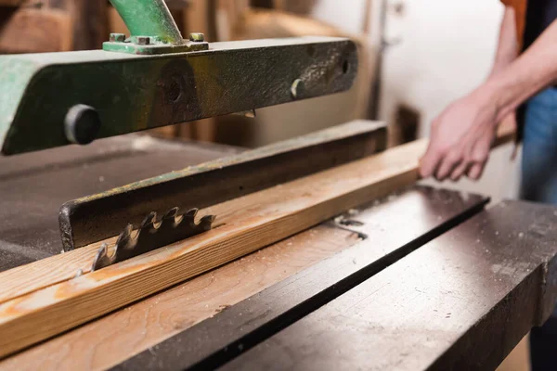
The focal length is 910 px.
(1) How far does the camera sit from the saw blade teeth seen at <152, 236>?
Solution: 88.7 cm
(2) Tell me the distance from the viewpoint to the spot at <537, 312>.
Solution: 95.3 cm
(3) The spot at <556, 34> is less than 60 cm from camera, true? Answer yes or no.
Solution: no
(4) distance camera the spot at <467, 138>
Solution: 114.8 cm
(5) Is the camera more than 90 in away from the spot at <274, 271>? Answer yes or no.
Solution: no
